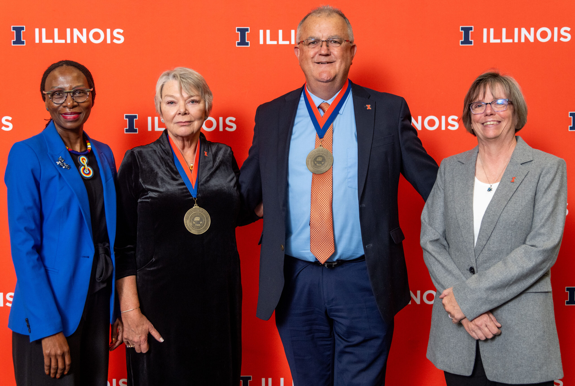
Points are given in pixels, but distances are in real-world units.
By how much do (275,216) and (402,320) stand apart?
1403mm

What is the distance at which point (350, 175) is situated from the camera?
75.6 inches

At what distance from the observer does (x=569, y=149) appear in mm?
2758

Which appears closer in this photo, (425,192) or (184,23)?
(425,192)

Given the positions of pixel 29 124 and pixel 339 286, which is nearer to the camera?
pixel 339 286

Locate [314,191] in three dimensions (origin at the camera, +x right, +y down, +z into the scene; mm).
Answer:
(113, -6, 1919)

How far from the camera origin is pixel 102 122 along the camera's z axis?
2801 mm

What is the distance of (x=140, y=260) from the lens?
195 centimetres

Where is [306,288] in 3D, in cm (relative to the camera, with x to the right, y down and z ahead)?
(9, 42, 198)

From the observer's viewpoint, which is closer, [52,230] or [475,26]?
[52,230]

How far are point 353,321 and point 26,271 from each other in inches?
51.8

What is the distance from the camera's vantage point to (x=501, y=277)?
159 centimetres

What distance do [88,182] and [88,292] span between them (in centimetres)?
44

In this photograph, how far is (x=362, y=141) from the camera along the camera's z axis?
6.32 ft

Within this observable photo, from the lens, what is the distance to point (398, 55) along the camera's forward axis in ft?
9.12

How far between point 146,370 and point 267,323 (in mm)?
1101

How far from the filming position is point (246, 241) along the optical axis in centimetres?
291

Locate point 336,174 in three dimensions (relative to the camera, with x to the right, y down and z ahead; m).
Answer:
(0.21, -0.08, 1.93)

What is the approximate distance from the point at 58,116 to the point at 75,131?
9 cm

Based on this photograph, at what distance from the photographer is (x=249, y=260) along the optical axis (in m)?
2.91

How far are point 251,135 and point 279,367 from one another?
1511 millimetres
